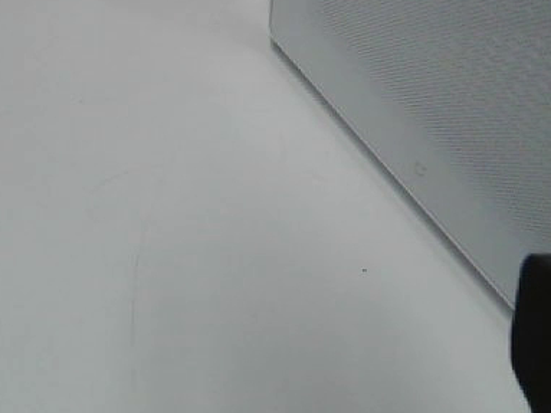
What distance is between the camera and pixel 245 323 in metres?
0.407

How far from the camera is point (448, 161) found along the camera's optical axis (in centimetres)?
41.3

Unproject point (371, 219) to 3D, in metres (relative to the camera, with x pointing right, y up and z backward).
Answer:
(0.061, -0.008, -0.457)

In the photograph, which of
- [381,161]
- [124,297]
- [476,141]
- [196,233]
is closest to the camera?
[476,141]

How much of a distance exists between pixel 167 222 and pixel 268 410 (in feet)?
0.438

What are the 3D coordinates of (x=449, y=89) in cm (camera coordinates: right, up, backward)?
(9.4, 6.3, -38.5)

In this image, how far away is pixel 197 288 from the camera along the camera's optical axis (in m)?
0.418

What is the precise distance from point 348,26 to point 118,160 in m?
0.175

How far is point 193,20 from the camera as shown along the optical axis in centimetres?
56.6

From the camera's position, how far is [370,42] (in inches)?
16.97

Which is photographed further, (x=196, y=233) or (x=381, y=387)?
(x=196, y=233)

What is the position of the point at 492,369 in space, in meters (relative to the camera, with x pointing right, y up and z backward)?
(0.118, -0.088, -0.401)

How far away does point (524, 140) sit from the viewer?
1.156 ft

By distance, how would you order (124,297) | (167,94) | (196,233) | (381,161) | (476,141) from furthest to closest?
(167,94), (381,161), (196,233), (124,297), (476,141)

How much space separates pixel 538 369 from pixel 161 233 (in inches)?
13.40

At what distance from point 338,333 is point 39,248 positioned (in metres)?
0.185

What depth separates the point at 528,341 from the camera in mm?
121

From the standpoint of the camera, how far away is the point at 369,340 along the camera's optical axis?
40.6 cm

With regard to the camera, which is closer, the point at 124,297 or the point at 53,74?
the point at 124,297

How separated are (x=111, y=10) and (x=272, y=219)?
243 mm

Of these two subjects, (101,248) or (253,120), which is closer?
(101,248)

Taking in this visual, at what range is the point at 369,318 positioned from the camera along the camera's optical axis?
0.414 metres
